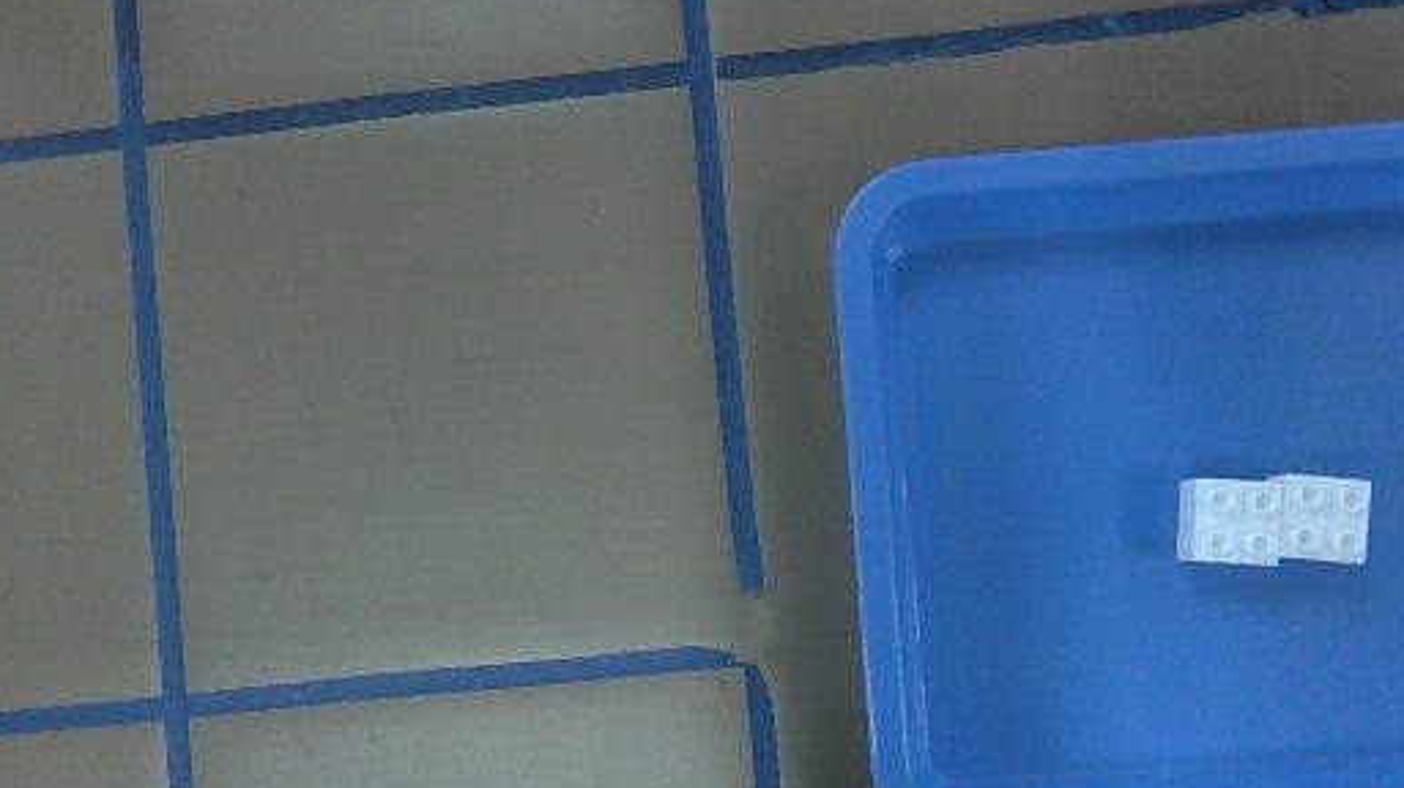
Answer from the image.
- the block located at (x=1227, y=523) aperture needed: 3.7 centimeters.
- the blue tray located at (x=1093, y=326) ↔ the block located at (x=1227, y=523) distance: 9.3 centimeters.
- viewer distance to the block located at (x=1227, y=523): 48.5 centimeters.
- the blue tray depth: 50.9 centimeters.
